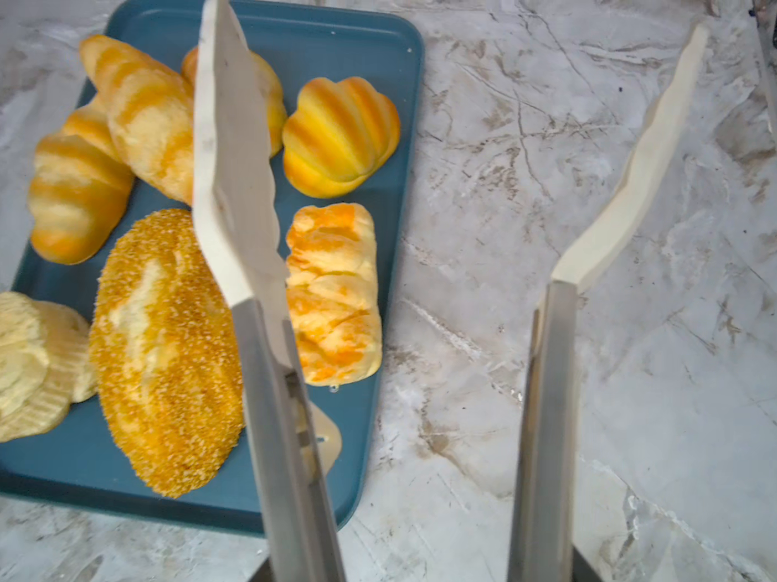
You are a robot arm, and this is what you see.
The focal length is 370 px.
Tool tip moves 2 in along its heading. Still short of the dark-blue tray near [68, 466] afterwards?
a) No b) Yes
b
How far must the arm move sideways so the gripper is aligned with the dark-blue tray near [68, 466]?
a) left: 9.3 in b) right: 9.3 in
a
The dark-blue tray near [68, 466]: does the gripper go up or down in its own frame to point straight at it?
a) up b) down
b
